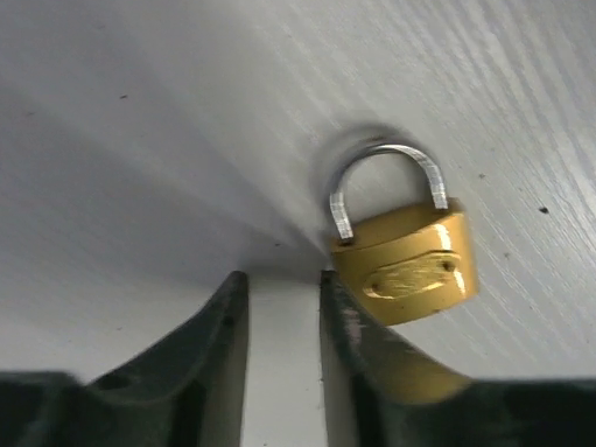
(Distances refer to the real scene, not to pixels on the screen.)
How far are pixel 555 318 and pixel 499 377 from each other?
0.031 meters

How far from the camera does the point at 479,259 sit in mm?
154

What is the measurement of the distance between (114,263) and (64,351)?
4.0 cm

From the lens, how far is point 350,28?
0.115 metres

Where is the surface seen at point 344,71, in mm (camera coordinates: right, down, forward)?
(11, -36, 120)

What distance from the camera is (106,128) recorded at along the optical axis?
0.122 m

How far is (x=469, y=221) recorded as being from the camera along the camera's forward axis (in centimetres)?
14.5

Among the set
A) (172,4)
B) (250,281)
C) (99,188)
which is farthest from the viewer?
(250,281)

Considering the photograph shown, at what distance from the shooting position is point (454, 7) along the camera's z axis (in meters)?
0.114

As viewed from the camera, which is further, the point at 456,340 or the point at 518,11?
the point at 456,340

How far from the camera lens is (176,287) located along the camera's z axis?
0.491 feet

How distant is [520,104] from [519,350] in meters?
0.092

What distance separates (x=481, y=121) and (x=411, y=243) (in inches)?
1.42

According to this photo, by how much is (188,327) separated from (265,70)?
2.40 inches

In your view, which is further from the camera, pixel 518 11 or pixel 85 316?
pixel 85 316

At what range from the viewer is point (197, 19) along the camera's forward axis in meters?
0.110

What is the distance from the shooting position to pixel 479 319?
0.168 metres

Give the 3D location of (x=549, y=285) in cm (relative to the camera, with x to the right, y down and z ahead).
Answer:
(8.0, 2.0, 16.2)

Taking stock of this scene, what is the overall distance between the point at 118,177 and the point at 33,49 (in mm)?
35

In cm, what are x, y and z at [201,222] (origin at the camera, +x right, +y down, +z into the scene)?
(-2.7, 0.0, 13.8)

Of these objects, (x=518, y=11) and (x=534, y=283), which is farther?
(x=534, y=283)

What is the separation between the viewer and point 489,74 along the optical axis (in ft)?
0.404

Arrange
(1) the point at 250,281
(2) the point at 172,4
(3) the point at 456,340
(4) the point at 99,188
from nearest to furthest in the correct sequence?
(2) the point at 172,4 → (4) the point at 99,188 → (1) the point at 250,281 → (3) the point at 456,340
